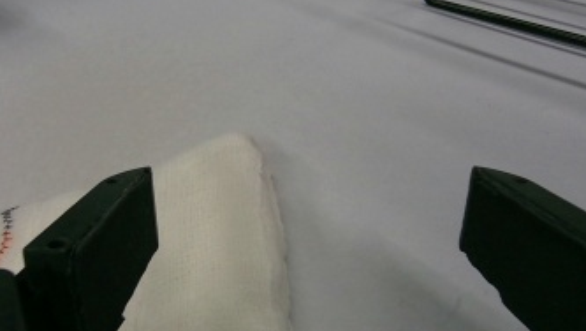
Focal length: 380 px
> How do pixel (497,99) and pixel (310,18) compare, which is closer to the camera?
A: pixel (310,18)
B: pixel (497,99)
B: pixel (497,99)
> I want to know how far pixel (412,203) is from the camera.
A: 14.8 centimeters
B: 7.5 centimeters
A: 14.8 centimeters
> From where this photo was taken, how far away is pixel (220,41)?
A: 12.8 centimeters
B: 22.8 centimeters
B: 22.8 centimeters
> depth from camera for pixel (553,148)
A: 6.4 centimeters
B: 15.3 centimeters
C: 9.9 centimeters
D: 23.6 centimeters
B: 15.3 centimeters
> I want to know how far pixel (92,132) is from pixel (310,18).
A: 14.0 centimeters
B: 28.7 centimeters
A: 14.0 centimeters
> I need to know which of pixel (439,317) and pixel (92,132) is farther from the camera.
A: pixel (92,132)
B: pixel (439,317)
A: pixel (92,132)
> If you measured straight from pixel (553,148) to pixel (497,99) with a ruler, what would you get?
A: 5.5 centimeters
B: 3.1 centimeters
B: 3.1 centimeters
